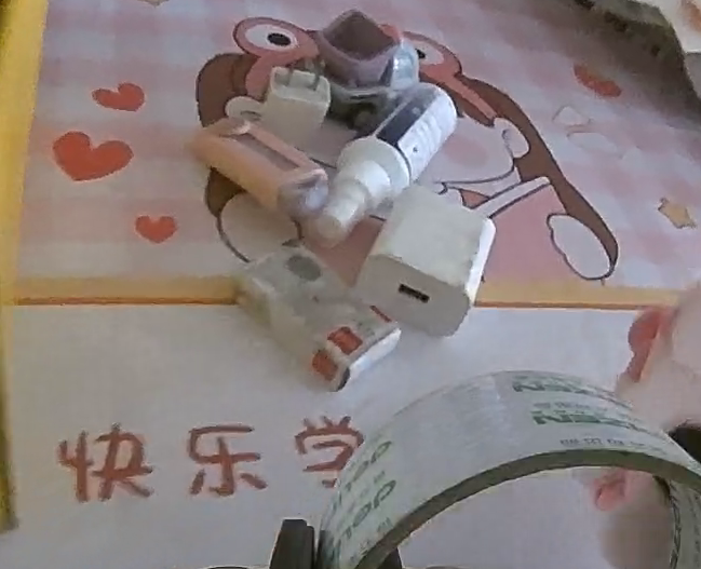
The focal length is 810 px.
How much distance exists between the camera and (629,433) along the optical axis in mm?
110

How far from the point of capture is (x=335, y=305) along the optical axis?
0.947ft

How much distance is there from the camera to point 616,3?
64.9 centimetres

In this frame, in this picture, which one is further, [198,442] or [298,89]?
[298,89]

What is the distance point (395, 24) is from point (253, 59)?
123mm

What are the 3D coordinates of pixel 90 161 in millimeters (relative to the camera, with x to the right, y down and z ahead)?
(-109, -53, 326)

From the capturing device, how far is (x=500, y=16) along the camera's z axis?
0.562 meters

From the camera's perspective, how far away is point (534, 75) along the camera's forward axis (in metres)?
0.509

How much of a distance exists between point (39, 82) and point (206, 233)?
0.124 m

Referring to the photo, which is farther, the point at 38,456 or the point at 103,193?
the point at 103,193

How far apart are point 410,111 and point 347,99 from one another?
3.8cm

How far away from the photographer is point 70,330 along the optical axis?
0.264 m

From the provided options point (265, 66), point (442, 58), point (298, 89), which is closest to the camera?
point (298, 89)

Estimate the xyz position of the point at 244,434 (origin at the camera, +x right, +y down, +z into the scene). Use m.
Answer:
(-0.034, 0.048, 0.257)

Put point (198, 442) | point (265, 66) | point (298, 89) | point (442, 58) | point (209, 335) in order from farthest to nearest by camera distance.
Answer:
1. point (442, 58)
2. point (265, 66)
3. point (298, 89)
4. point (209, 335)
5. point (198, 442)

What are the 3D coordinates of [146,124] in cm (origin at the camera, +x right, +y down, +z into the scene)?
(-9.2, -7.3, 35.3)

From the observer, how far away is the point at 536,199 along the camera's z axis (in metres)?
0.405

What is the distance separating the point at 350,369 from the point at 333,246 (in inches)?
2.62

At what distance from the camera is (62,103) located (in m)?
0.348

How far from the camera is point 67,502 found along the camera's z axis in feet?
0.727

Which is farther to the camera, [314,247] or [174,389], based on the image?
[314,247]

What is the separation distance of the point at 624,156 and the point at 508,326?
19.8 centimetres

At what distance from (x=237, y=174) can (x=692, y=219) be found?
27.5cm
